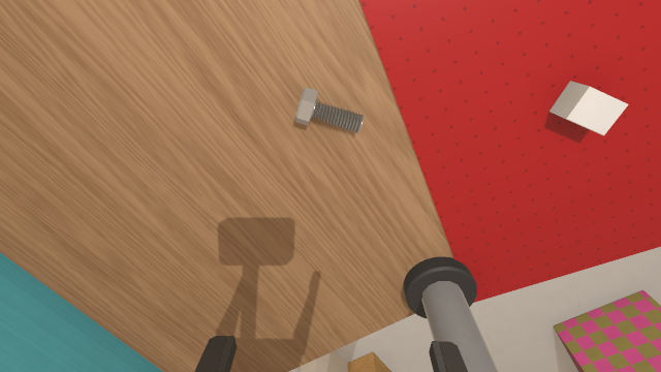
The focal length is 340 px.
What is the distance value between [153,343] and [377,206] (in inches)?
15.76

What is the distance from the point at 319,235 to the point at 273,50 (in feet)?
0.710

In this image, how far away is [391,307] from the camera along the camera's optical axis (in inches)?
18.71

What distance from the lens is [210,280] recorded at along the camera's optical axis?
1.504 ft

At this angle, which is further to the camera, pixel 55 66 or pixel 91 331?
pixel 91 331

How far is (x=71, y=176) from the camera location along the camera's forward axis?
392 millimetres

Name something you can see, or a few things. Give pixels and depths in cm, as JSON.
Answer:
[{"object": "bolt", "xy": [326, 113], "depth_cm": 33.3}, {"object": "block", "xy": [588, 107], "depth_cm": 31.7}]

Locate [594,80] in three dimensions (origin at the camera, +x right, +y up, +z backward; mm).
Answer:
(257, 103, -335)

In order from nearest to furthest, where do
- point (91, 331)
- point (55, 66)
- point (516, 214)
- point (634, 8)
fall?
point (634, 8)
point (55, 66)
point (516, 214)
point (91, 331)

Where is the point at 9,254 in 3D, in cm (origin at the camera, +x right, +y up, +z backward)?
(-41.4, -8.9, -44.4)

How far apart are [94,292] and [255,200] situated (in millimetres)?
277

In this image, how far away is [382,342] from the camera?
4.622 feet

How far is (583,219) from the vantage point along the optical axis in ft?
1.330

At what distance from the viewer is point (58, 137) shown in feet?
1.220

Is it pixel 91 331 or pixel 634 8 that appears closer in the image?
pixel 634 8

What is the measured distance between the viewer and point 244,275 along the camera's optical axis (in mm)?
454

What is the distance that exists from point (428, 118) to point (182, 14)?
25.6 cm

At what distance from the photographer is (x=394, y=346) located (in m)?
1.419
